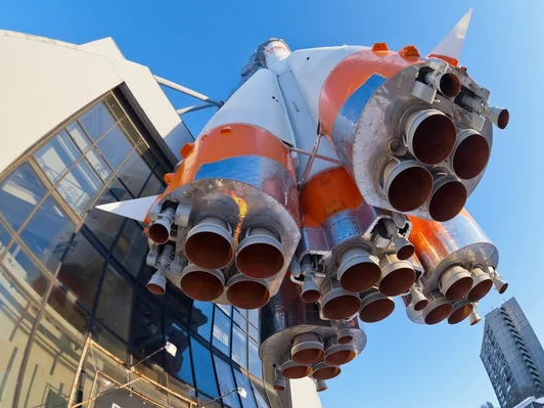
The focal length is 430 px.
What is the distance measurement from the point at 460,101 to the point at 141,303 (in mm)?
7290

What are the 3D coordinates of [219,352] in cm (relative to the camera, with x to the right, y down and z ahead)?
(-133, 375, 1096)

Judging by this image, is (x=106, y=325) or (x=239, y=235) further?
(x=106, y=325)

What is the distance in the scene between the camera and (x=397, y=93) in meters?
6.01

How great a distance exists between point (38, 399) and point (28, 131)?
4349 mm

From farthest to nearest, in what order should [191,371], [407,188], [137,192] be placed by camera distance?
[137,192] > [191,371] > [407,188]

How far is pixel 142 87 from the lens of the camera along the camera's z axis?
12.1 metres

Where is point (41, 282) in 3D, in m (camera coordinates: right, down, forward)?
(-3.67, 1.25, 6.98)

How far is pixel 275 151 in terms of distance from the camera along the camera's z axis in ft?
24.1

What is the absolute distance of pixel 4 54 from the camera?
7752 millimetres

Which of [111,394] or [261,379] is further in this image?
[261,379]

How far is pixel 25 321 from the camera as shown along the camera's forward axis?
6.39 meters

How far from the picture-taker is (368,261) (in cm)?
662

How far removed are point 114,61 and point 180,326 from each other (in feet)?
22.8

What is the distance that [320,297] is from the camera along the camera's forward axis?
7370mm

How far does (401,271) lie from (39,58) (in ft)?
26.2

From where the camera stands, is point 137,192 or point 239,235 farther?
point 137,192

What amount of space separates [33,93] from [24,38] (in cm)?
144

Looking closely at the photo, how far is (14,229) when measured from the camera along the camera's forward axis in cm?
686

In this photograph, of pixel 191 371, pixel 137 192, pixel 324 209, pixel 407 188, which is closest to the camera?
pixel 407 188

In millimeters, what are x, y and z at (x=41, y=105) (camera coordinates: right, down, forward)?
(-4269, -1819, 8122)

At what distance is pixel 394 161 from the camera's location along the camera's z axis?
6306 millimetres

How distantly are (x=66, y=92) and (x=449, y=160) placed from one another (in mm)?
7576
